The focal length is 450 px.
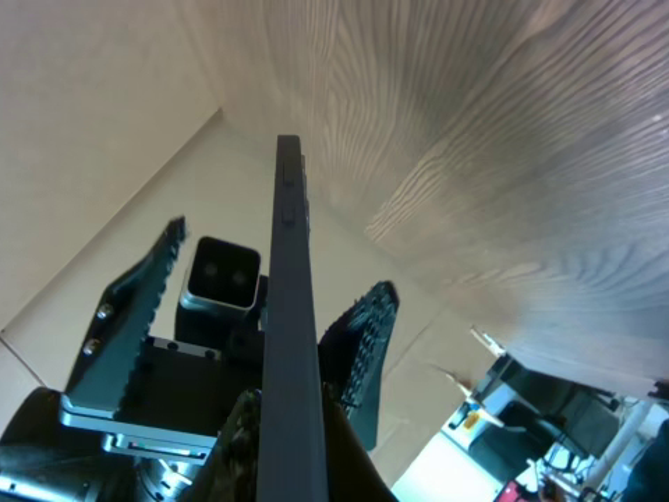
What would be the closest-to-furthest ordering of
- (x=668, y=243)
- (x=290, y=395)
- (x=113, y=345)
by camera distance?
(x=290, y=395) < (x=113, y=345) < (x=668, y=243)

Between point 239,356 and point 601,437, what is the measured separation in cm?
378.0

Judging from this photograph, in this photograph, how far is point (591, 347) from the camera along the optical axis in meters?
0.571

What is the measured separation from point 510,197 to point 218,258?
0.889 ft

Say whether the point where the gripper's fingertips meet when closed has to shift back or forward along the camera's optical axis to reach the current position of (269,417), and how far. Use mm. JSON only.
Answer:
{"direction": "back", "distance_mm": 29}

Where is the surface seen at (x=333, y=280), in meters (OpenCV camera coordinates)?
(-0.003, 0.062, 0.951)

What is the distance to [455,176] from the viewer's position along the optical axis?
44.9 cm

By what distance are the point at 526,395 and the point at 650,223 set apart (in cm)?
339.2

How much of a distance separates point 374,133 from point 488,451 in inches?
133.12

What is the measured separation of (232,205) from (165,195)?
5.62 inches

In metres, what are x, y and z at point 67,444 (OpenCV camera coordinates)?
(-0.141, 0.102, 0.227)

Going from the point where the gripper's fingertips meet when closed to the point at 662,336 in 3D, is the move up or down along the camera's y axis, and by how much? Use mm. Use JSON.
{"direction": "down", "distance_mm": 44}

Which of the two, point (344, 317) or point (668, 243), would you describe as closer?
point (344, 317)

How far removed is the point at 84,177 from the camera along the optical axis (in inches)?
26.98

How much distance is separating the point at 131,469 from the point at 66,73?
1.533 feet

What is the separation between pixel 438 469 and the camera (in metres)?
3.303

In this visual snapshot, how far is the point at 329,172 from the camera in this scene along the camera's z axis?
720 millimetres

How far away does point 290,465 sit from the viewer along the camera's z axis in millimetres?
61

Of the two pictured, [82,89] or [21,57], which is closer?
[21,57]

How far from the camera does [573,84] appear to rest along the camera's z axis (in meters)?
0.264

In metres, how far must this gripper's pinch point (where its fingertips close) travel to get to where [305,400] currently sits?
0.029

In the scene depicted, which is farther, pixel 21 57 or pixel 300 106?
pixel 300 106

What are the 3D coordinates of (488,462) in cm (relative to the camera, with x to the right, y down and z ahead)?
(108.5, 149.8, 328.2)

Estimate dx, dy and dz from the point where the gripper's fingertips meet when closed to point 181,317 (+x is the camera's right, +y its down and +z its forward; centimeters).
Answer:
(-8.4, 0.5, 16.9)

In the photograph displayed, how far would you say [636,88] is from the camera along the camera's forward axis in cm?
24.0

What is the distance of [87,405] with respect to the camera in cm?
16.3

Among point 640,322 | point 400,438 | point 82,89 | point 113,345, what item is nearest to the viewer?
point 113,345
